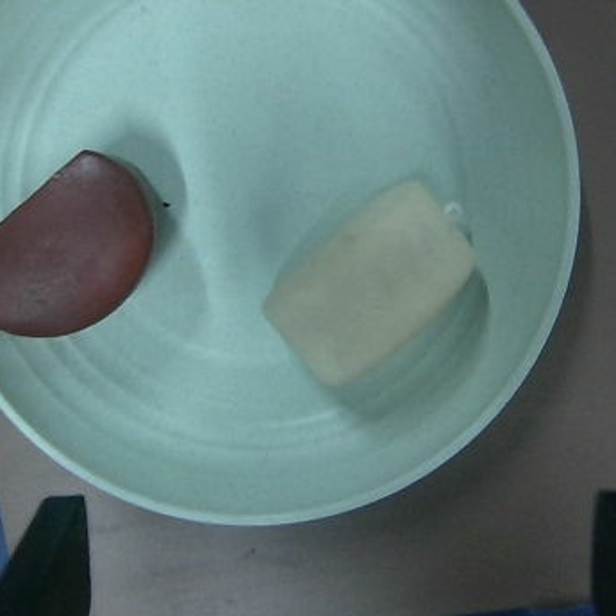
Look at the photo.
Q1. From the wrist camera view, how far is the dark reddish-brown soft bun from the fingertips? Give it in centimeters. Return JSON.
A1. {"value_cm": 12}

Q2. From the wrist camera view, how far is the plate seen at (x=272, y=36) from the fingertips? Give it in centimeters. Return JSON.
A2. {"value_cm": 16}

